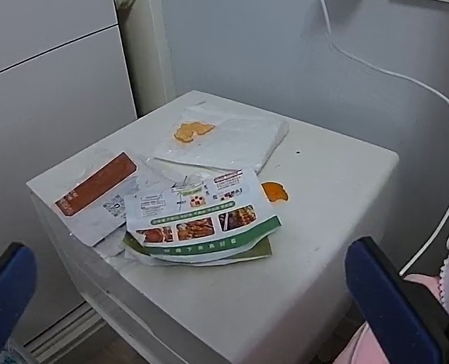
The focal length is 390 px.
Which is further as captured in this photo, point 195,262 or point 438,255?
point 438,255

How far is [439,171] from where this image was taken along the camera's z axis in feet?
1.55

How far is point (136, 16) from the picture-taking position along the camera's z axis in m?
0.64

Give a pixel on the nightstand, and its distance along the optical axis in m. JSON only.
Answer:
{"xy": [286, 292], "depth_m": 0.331}

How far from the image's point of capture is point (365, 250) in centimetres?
10.4

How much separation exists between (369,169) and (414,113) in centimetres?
10.3

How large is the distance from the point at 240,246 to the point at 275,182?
0.10 meters

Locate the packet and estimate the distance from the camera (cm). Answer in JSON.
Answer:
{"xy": [98, 193], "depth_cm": 43.7}

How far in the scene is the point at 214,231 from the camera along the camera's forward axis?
15.03 inches

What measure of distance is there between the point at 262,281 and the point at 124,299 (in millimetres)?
173

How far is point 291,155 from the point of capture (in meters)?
0.48

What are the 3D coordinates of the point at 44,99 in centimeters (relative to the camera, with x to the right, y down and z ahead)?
(-29.6, -13.3, 57.5)

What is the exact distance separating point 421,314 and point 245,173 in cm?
34.2

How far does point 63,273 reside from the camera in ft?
2.45

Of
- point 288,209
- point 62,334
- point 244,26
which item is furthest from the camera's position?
point 62,334

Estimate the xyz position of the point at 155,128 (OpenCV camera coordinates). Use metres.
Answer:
(-0.103, -0.079, 0.562)

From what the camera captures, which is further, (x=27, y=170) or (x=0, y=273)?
(x=27, y=170)

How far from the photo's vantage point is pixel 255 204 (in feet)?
1.29

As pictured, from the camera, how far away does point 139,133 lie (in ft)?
1.83
